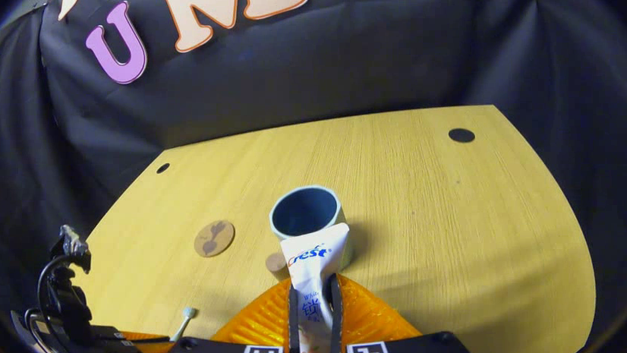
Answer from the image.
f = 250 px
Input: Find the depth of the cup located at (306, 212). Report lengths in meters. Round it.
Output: Its depth is about 0.29 meters.
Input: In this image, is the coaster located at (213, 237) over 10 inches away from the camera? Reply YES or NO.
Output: YES.
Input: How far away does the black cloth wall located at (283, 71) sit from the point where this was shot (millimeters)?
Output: Roughly 544 millimeters from the viewpoint.
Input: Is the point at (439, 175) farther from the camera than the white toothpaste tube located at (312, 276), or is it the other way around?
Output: The more distant is the point at (439, 175).
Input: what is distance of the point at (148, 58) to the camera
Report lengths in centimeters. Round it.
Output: It's roughly 52 centimeters from the lens.
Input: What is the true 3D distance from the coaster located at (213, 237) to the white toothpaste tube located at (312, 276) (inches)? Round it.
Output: Around 12 inches.
